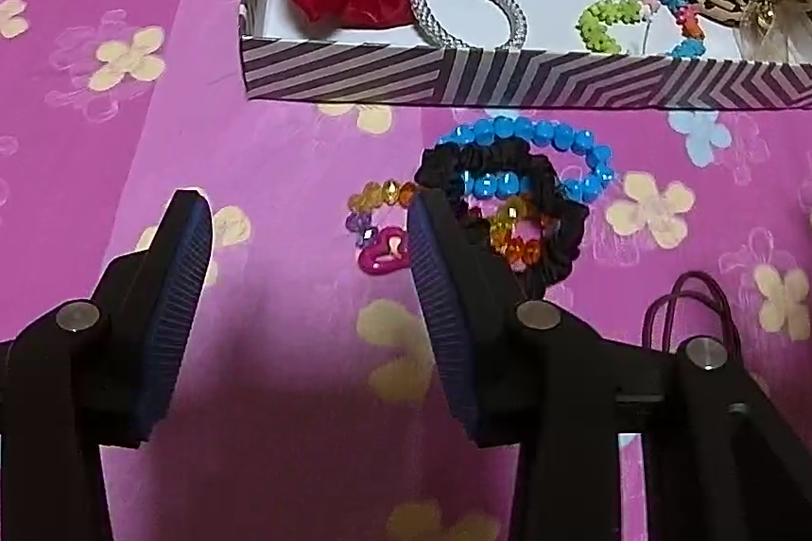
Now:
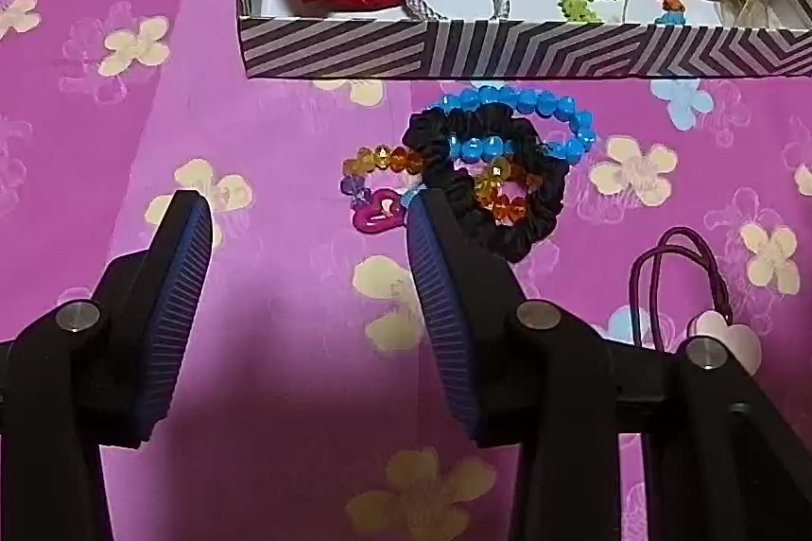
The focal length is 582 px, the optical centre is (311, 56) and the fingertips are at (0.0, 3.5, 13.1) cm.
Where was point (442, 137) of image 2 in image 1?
[456, 175]
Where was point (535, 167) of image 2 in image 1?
[553, 210]
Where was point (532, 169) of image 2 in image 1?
[549, 211]
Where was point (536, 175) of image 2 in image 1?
[553, 218]
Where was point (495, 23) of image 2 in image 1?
[515, 52]
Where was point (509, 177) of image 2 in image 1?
[523, 217]
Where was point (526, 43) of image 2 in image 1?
[546, 73]
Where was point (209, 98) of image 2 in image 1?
[206, 121]
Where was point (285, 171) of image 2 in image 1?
[285, 204]
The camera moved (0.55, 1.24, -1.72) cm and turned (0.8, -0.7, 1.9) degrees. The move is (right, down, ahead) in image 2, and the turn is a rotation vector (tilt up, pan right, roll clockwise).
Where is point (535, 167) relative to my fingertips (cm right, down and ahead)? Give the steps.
Match in image 1: (553, 210)
Lens distortion: too large to triangulate
Depth by eye ≈ 20.2 cm
Right of the camera ≈ 8.3 cm
Down from the camera ≈ 4.1 cm
Offset = (right, down, depth) - fingertips = (8.3, 4.1, 20.2) - (0.0, 3.5, 13.1) = (8.3, 0.6, 7.1) cm
Would the fingertips close on that exact spot? no
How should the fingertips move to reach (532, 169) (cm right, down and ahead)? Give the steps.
Match in image 1: (549, 211)
Lens distortion: too large to triangulate
Depth by eye ≈ 20.3 cm
Right of the camera ≈ 8.2 cm
Down from the camera ≈ 4.2 cm
Offset = (right, down, depth) - fingertips = (8.2, 4.2, 20.3) - (0.0, 3.5, 13.1) = (8.2, 0.7, 7.2) cm
Would the fingertips close on that exact spot? no
